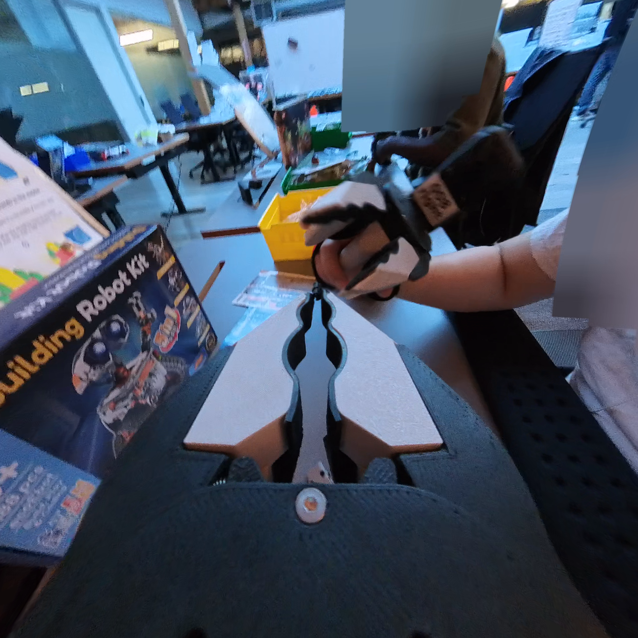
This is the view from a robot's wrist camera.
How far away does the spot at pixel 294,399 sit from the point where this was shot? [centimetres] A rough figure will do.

8 cm.

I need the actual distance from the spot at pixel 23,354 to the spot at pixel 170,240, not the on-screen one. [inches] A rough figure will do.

118 in.

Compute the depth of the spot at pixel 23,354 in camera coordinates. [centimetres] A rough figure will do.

21 cm.

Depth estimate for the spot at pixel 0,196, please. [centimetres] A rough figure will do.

31 cm.

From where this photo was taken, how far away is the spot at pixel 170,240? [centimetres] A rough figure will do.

278 cm.

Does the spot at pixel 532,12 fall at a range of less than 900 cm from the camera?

Yes.

